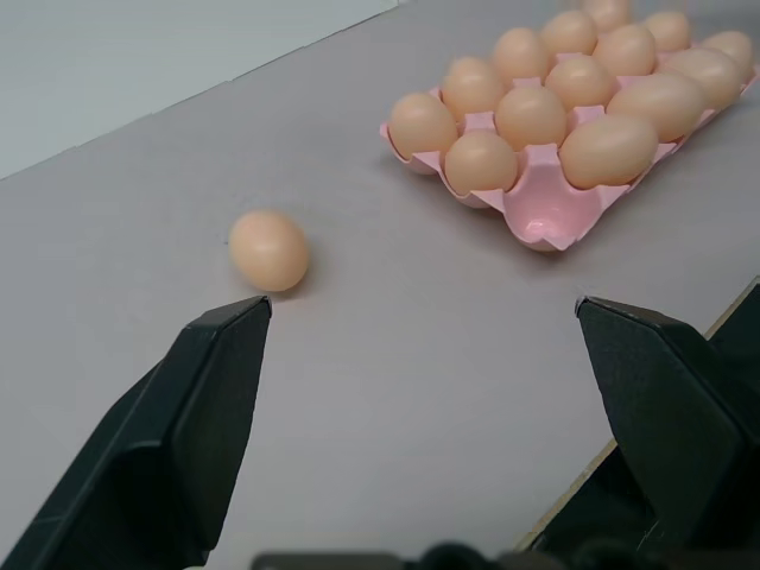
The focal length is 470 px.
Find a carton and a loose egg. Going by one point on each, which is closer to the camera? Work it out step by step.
Carton: pixel (540, 216), depth: about 26.1 cm
Loose egg: pixel (270, 249), depth: about 22.5 cm
Depths: 22.5 < 26.1
Closer to the camera: loose egg
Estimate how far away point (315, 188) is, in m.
0.30
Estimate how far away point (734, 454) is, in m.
0.06
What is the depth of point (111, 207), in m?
0.30
